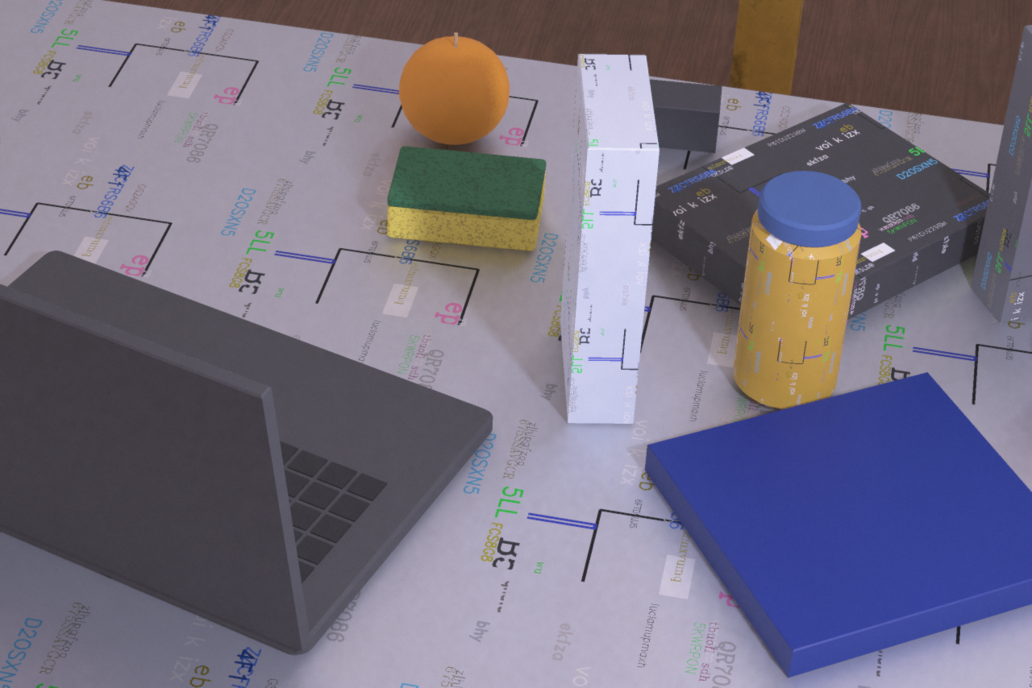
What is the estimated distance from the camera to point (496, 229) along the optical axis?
1.47 meters

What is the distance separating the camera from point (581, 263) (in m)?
1.27

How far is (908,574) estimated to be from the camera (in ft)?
4.04

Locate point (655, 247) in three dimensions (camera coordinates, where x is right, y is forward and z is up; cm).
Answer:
(8.9, 148.5, 6.1)

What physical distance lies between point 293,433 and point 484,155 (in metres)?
0.28

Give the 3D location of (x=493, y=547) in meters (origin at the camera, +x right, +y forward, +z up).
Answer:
(-0.012, 1.266, -0.110)

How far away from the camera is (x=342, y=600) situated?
47.87 inches

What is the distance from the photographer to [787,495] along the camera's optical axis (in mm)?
1278

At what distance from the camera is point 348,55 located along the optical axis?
1.65 m

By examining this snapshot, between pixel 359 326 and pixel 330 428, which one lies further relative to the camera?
pixel 359 326

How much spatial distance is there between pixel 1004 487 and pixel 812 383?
0.13m

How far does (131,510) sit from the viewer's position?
46.27 inches

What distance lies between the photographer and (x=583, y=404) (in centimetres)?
133.9

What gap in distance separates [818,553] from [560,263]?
30.6 cm

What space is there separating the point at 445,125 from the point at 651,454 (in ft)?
1.07

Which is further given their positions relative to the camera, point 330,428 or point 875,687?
point 330,428

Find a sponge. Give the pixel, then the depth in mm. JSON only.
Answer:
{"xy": [466, 198], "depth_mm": 1465}

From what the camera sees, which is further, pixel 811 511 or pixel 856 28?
pixel 856 28
